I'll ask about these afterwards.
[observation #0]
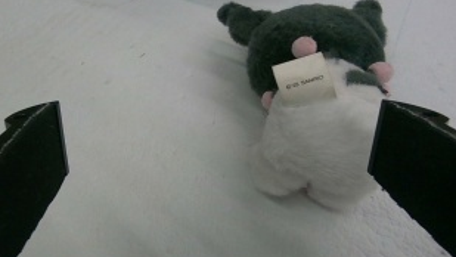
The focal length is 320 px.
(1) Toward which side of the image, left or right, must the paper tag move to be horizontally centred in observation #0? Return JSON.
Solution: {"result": "left"}
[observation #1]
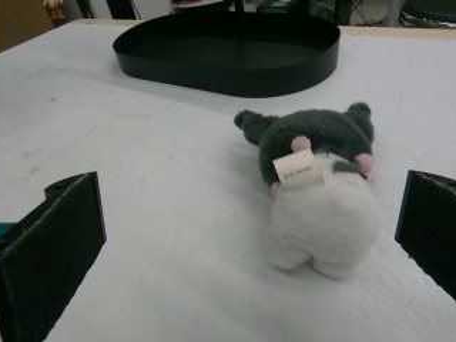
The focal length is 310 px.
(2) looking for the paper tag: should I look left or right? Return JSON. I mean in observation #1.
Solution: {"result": "right"}
